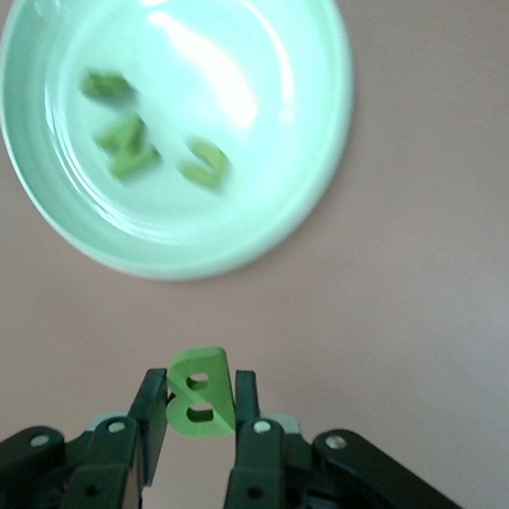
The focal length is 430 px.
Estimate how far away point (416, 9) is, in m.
0.226
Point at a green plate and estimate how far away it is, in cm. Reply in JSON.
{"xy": [236, 64], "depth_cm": 24.1}
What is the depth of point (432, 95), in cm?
23.1
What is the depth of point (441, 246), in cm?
24.1
